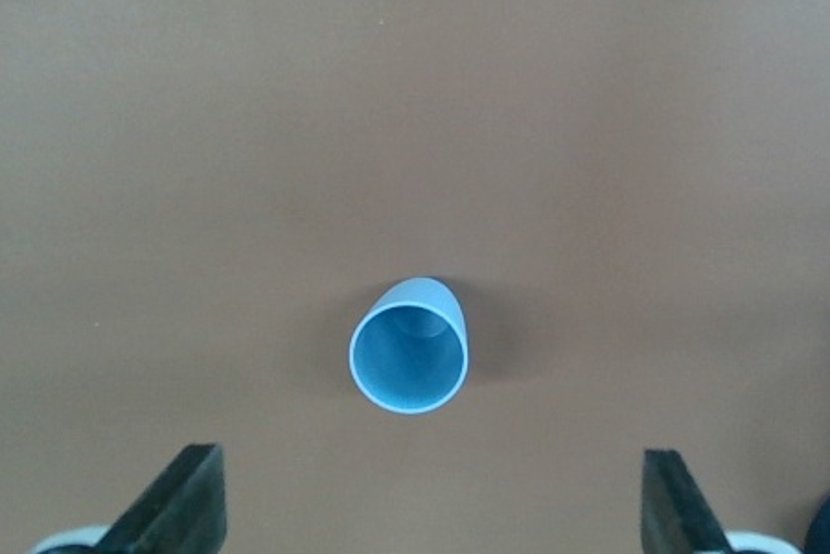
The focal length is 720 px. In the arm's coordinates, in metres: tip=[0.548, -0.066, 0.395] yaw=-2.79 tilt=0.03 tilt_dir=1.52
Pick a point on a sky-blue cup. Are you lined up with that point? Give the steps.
Sky-blue cup: at (411, 350)
Where the gripper would land: (474, 209)
Gap right in the picture ≈ -0.049 m
Gap up in the picture ≈ -0.105 m
Picture right, in the arm's axes = (cos(yaw), sin(yaw)) = (cos(-2.79), sin(-2.79)) = (-0.939, -0.344)
Picture up, in the arm's axes = (-sin(yaw), cos(yaw)) = (0.344, -0.939)
Move = gap right * picture right + gap up * picture up = -0.049 * (-0.939, -0.344) + (-0.105) * (0.344, -0.939) = (0.010, 0.115) m
New position = tip + move = (0.548, -0.066) + (0.010, 0.115) = (0.558, 0.049) m
Distance to move = sqrt(0.010^2 + 0.115^2) = 0.115 m
Lined up (within 0.02 m)? 0.115 >= 0.02, so no
